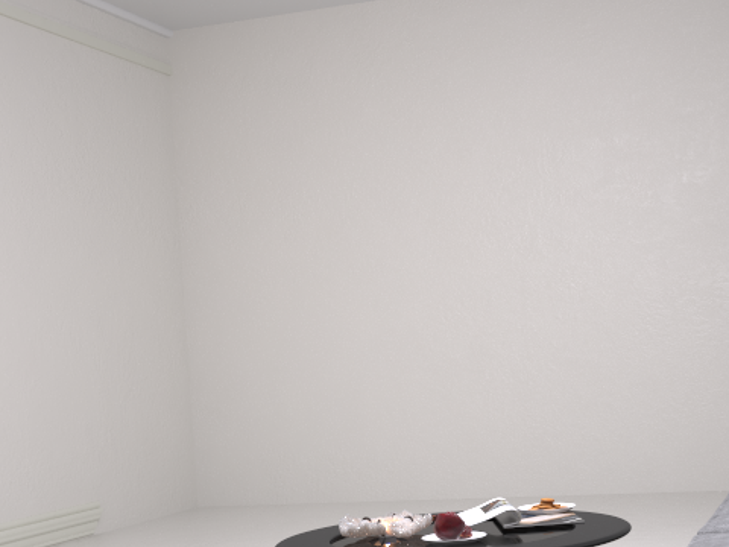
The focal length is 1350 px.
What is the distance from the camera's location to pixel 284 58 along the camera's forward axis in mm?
8994

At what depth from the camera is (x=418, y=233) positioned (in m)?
8.62

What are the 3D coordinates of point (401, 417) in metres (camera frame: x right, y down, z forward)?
(0.24, 0.92, 8.61)

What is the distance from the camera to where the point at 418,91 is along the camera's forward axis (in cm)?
866

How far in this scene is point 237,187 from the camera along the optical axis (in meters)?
9.08

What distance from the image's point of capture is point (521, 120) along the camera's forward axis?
8.41 m

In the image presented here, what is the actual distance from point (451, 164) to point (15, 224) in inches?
107

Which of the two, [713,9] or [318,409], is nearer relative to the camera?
[713,9]

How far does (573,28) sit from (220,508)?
3.83 m

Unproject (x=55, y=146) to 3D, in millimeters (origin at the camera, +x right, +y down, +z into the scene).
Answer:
(-1770, -721, 7913)

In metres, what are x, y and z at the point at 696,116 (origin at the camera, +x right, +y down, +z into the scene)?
(1.98, -0.94, 8.03)

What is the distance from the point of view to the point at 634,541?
611cm

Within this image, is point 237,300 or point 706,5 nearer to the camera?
point 706,5

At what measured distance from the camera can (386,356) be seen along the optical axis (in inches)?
341

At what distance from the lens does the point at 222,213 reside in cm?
911

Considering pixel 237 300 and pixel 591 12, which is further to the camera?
pixel 237 300

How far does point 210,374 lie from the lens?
910cm

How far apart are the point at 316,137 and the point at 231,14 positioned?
96 cm

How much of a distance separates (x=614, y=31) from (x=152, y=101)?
3.04 m

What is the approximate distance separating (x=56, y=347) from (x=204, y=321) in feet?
5.12

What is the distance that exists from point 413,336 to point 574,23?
2.18 meters
